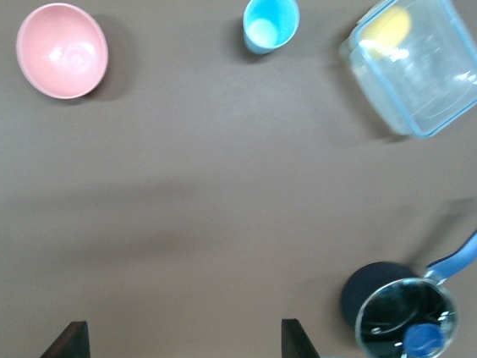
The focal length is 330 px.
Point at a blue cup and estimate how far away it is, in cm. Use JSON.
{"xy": [271, 21], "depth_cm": 52.0}
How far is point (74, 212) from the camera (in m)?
0.60
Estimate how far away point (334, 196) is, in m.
0.59
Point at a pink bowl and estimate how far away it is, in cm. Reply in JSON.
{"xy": [63, 52], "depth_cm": 52.7}
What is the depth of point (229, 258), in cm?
61.5
